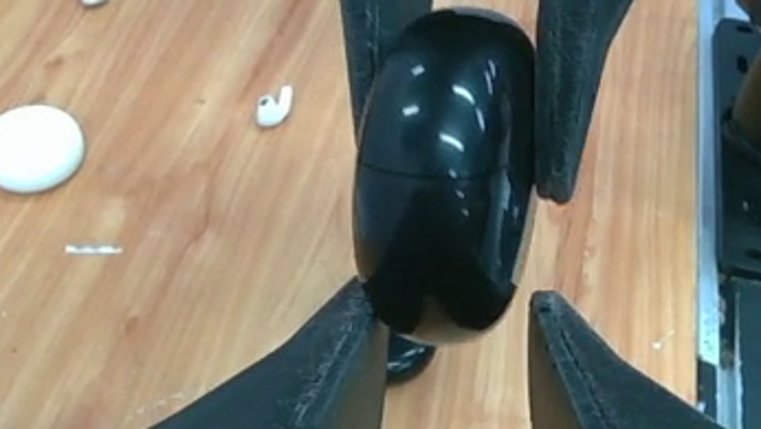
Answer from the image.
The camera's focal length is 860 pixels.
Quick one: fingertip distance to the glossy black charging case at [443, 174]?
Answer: The gap is 1.9 inches.
